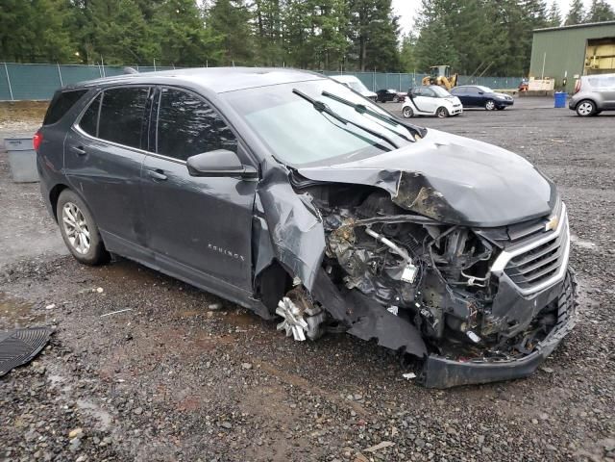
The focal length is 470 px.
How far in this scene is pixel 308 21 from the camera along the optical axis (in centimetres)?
5184

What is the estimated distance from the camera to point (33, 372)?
10.1 feet

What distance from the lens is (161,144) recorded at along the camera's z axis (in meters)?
3.62

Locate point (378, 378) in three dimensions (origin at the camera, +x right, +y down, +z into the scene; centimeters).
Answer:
(43, 91, 287)

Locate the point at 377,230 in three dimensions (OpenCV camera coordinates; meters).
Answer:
(0.40, 0.00, 2.70)

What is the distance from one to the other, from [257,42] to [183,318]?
5327 cm

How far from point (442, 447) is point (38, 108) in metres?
29.2

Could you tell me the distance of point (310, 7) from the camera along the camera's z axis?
52.2 metres

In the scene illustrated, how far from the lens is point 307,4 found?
2048 inches

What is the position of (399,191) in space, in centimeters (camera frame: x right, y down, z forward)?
(51, -22, 258)

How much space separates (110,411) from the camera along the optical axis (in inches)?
106

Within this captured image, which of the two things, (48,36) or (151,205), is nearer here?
(151,205)

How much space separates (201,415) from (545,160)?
356 inches

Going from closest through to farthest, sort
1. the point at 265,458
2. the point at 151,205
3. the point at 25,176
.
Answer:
1. the point at 265,458
2. the point at 151,205
3. the point at 25,176

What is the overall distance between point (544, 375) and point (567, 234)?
92cm

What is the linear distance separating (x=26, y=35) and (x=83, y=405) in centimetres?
4197

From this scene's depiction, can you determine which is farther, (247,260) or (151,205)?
(151,205)

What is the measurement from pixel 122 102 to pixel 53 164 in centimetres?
121

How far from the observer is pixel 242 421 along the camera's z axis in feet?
8.45

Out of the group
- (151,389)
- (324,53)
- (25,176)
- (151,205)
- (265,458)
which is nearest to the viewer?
(265,458)

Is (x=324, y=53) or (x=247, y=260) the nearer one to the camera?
(x=247, y=260)

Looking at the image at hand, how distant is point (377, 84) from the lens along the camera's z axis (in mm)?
44375

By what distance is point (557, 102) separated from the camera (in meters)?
24.8
